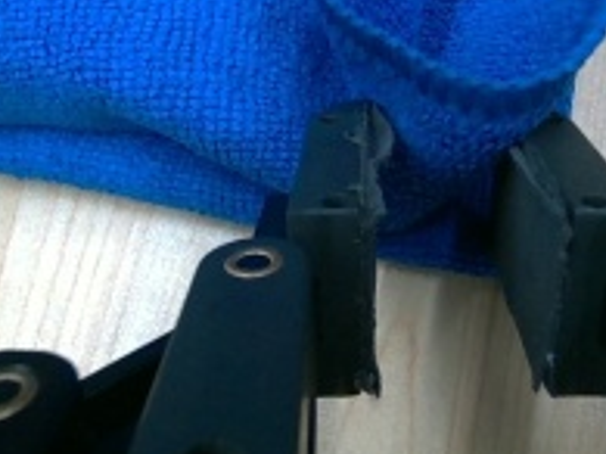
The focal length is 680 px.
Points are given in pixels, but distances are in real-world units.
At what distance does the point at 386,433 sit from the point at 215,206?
0.046 m

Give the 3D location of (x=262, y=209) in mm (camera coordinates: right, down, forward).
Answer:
(-6, -3, 101)

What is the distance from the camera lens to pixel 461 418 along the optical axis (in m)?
0.106

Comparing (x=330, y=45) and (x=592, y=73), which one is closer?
(x=330, y=45)

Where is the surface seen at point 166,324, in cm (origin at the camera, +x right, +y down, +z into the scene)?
(-2.4, 1.7, 12.4)

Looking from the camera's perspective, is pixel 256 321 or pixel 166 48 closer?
pixel 256 321

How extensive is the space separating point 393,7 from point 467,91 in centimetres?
2.5

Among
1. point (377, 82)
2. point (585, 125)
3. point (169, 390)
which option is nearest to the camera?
point (169, 390)

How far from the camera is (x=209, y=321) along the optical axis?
68mm

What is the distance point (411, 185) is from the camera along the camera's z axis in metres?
0.096

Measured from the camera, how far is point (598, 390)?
81 mm

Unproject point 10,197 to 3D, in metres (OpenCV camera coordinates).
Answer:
(-0.057, -0.006, 0.139)

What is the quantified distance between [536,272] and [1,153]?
101mm

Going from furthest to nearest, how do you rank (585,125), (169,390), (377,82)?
(585,125) → (377,82) → (169,390)

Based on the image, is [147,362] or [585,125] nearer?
[147,362]

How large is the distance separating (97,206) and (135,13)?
3.8cm

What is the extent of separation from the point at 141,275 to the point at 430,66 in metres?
0.070

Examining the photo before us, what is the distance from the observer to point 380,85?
9.0 cm

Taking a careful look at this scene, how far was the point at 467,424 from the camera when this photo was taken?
106mm

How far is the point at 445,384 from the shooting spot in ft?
0.356

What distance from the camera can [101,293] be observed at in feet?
0.423

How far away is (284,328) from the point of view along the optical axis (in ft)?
0.215
